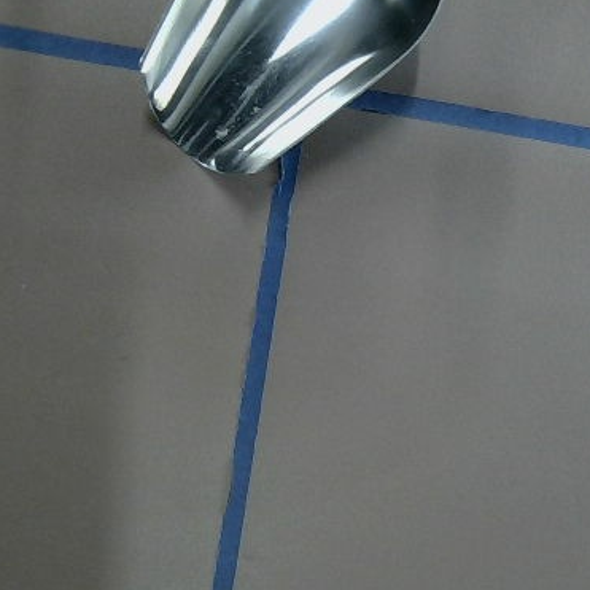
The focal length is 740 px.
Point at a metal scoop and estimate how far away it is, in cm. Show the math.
Pixel: (287, 21)
Edges: (147, 51), (407, 51)
Apparent size = 407 − 147 = 260 px
Physical size ≈ 11.5 cm
Depth = focal length × physical size ÷ apparent size = 740 × 11.5 ÷ 260 = 32.7 cm
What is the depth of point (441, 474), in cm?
36.4
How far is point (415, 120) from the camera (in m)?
0.35
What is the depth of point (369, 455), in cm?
36.0
